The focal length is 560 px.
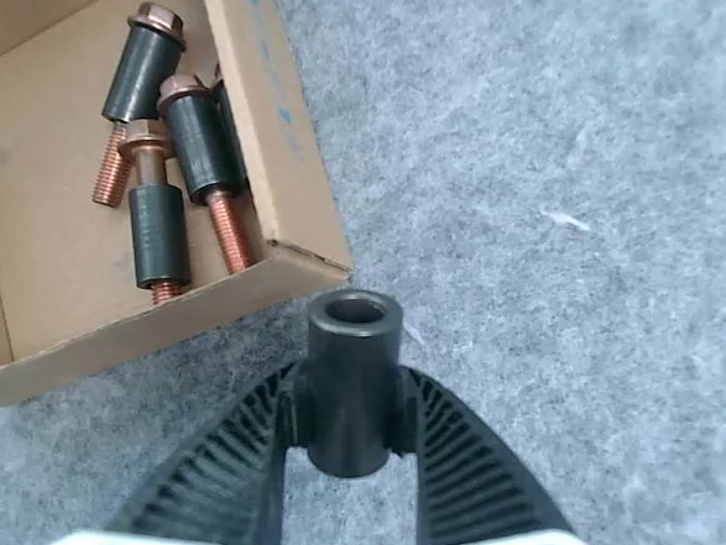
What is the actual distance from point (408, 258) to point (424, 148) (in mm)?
36

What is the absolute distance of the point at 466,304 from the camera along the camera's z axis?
16.9 centimetres

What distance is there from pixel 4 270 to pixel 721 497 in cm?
26.0

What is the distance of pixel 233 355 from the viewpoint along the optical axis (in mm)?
194

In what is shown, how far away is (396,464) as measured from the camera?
6.69 inches

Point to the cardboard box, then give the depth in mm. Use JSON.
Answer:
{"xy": [271, 124], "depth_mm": 154}

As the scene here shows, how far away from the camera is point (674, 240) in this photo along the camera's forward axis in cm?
15.2

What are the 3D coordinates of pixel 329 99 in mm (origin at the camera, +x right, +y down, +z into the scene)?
(-12, -60, 194)

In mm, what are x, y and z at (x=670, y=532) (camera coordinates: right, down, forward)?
(81, 68, 144)

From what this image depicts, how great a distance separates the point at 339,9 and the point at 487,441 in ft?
0.527

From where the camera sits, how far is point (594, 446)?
0.500 feet

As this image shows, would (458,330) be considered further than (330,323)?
Yes

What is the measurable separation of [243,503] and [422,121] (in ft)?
0.438

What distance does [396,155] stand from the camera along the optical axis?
0.601 feet

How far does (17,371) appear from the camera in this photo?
0.555 feet

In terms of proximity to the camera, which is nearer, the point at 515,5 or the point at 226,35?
the point at 226,35

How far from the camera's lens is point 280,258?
0.457 ft
